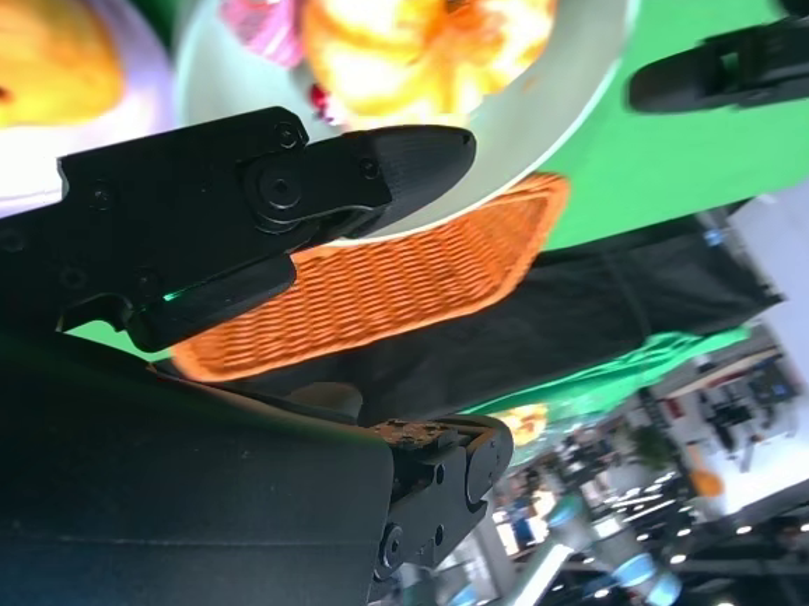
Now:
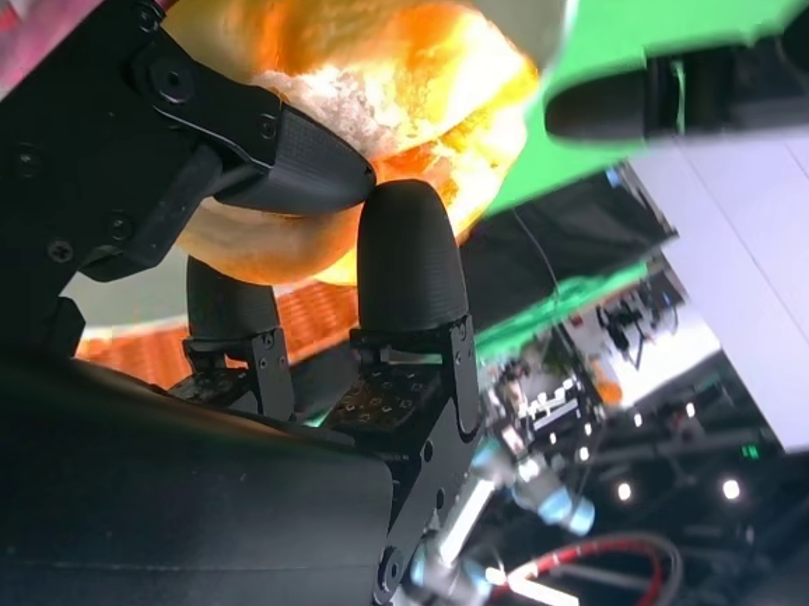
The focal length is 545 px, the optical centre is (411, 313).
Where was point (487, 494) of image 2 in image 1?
[561, 560]
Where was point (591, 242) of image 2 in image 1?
[687, 299]
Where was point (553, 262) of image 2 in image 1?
[646, 314]
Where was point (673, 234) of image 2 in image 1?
[779, 300]
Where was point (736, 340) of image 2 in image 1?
out of view
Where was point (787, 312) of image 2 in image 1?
out of view
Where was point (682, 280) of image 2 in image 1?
[797, 370]
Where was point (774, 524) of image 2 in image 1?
out of view
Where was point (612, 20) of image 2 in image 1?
hidden
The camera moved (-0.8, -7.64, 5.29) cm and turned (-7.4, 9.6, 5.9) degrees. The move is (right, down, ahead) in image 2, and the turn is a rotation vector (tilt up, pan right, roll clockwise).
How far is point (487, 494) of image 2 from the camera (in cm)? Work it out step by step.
Same point in image 1: (561, 560)
Lens distortion: small
Without the rotation = (561, 560) rotated by (7.4, -9.6, -5.9) degrees = (481, 462)
Shift in y = 462 - 494 = -32 px
Pixels from centre = 462 - 313 = 149 px
Depth = (focal length * move down - pixels from centre * move ahead) / shift = (545 * (-7.64) - 149 * 5.29) / (-32) = (-4163.8 - 788.21) / (-32) = -4952.01 / (-32) = 154.8 cm
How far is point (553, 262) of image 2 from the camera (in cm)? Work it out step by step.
Same point in image 1: (646, 314)
Lens distortion: small
Without the rotation = (646, 314) rotated by (7.4, -9.6, -5.9) degrees = (541, 226)
Shift in y = 226 - 262 = -36 px
Pixels from centre = 226 - 313 = -87 px
Depth = (focal length * move down - pixels from centre * move ahead) / shift = (545 * (-7.64) - (-87) * 5.29) / (-36) = (-4163.8 - (-460.23)) / (-36) = -3703.57 / (-36) = 102.9 cm
